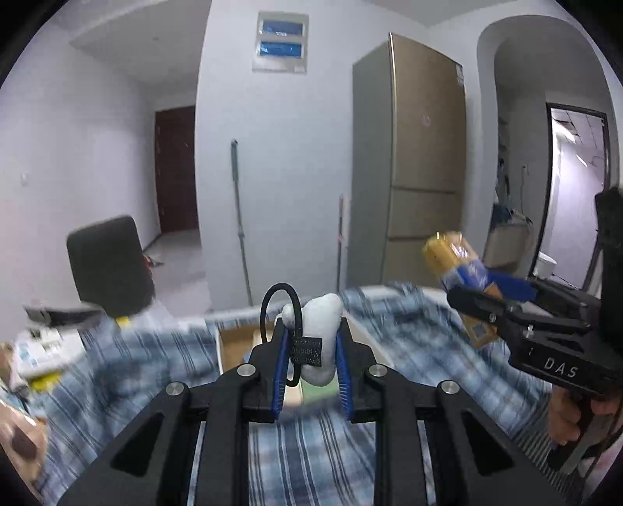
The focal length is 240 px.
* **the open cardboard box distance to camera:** 40.1 centimeters
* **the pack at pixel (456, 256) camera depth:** 15.0 centimeters
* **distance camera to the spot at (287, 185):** 136.7 centimeters
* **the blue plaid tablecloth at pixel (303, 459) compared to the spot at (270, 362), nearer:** The spot at (270, 362)
